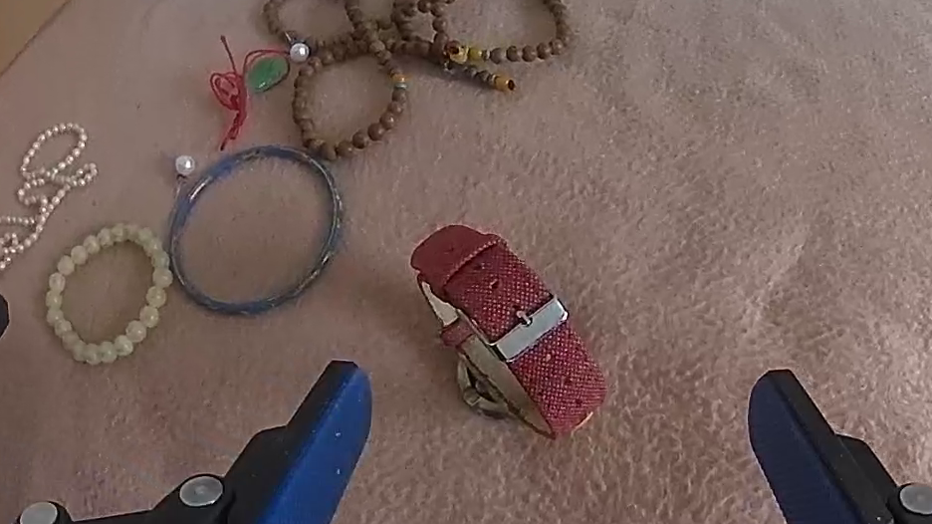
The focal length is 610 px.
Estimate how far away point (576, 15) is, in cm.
27.0
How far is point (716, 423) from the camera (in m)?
0.17
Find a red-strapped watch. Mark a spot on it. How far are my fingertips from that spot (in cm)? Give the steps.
Where the fingertips would meet: at (559, 374), depth: about 12.9 cm
Red-strapped watch: at (524, 356), depth: about 13.3 cm
Ahead = object depth - fingertip depth = 13.3 - 12.9 = 0.4 cm
Right of the fingertips: about -0.8 cm
Down from the fingertips: about -0.3 cm
Total distance = sqrt(ahead^2 + right^2 + down^2) = sqrt(0.4^2 + (-0.8)^2 + (-0.3)^2) = 0.9 cm
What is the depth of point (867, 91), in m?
0.25
